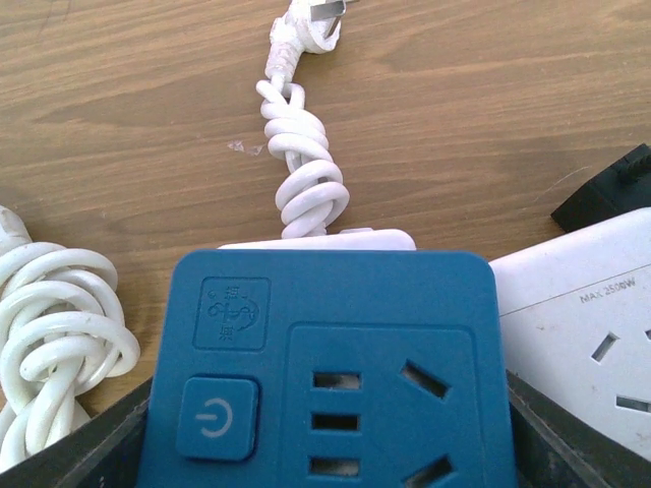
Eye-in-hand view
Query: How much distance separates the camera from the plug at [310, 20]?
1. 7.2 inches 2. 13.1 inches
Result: 1
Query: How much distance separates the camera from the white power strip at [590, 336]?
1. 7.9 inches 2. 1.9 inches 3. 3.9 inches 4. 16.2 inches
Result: 3
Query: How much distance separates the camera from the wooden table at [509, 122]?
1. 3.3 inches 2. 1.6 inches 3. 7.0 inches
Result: 3
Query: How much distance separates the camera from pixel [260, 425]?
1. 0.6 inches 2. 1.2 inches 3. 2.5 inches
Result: 3
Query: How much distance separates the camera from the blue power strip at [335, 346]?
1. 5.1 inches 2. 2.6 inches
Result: 2
